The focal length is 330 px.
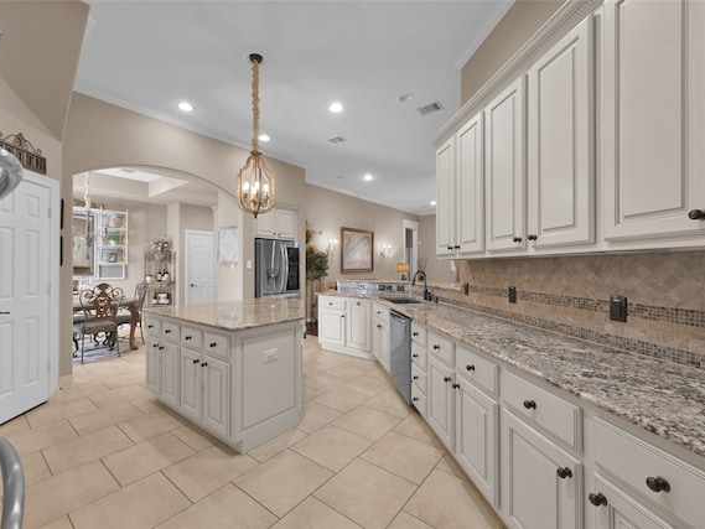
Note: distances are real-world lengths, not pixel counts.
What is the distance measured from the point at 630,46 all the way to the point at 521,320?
62.2 inches

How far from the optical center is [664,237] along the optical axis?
3.98 feet

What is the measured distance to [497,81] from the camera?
6.81 feet

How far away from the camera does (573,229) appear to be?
1574 mm

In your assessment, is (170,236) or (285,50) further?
(170,236)

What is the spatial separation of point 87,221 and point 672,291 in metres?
7.55

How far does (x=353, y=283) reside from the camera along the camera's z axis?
5.46m

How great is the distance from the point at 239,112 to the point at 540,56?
3.24 m

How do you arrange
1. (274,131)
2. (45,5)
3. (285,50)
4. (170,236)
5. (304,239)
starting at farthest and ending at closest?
1. (170,236)
2. (304,239)
3. (274,131)
4. (285,50)
5. (45,5)

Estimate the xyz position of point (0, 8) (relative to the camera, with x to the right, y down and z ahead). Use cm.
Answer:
(-215, -157, 194)

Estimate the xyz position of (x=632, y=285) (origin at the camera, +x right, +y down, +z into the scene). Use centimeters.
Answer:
(129, 10, 162)

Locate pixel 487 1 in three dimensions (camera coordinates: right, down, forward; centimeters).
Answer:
(95, -186, 242)

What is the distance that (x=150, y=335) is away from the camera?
2853mm

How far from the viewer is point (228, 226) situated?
18.5ft

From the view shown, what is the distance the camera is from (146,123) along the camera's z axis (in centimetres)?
382

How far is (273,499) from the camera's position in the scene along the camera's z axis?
5.91ft

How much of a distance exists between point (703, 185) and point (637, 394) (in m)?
0.69

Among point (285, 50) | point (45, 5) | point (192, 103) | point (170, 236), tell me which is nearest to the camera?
point (45, 5)

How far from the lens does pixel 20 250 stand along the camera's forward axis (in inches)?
105

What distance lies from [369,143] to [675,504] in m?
4.80

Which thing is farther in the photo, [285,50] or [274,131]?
[274,131]

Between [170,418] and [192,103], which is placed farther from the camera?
[192,103]

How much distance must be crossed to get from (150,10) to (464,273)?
3.27m
